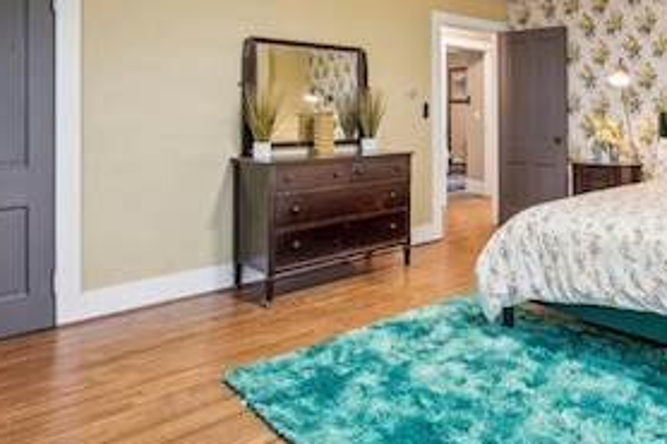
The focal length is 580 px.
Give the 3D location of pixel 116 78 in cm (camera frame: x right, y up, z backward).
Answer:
(-129, 97, -418)

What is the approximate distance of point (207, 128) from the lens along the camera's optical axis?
456 centimetres

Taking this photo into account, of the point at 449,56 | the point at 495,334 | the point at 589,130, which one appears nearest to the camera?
the point at 495,334

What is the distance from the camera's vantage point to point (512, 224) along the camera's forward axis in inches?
125

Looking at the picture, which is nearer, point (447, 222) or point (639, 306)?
point (639, 306)

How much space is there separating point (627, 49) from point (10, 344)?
497 cm

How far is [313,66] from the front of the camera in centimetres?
479

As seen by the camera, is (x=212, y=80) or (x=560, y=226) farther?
(x=212, y=80)

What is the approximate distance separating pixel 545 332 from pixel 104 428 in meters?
2.05

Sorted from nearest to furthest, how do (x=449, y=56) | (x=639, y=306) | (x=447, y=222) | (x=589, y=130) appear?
(x=639, y=306), (x=589, y=130), (x=447, y=222), (x=449, y=56)

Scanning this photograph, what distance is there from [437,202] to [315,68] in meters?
1.86

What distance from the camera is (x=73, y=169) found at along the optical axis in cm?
411

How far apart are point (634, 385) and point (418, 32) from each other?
3898mm

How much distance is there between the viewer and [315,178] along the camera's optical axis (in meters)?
4.41

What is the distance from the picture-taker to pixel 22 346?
3912 mm

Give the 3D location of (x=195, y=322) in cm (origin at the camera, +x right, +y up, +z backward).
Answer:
(-73, -56, -404)

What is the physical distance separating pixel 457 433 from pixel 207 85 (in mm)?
3127

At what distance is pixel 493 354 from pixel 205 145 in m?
2.63

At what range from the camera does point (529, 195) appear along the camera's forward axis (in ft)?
19.4

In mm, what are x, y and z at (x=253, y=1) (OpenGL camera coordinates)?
(-551, 1684, -4508)

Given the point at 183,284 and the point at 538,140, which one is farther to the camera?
the point at 538,140

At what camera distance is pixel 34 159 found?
4005 mm

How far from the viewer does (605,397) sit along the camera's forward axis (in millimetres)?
2391
